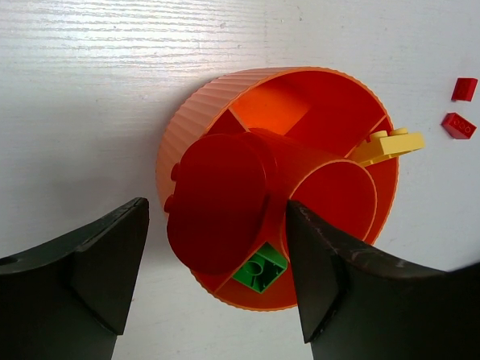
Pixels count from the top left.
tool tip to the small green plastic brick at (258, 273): 7.6 centimetres
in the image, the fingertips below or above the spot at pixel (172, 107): below
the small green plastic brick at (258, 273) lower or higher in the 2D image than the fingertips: lower
